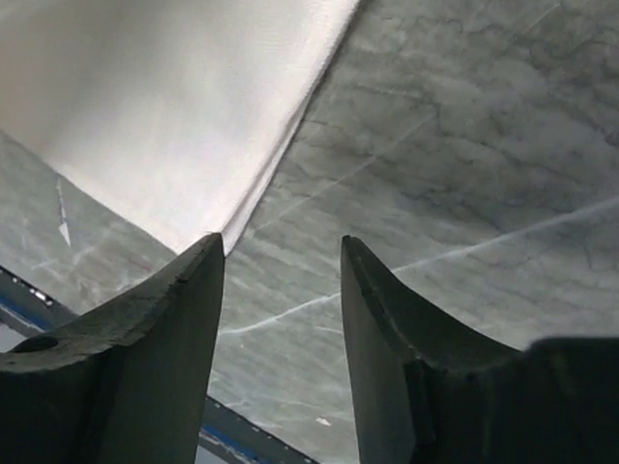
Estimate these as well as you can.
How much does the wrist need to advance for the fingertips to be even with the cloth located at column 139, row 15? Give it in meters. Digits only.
0.055

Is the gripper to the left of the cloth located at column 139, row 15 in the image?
Nope.

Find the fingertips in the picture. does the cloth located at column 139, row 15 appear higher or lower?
Higher.

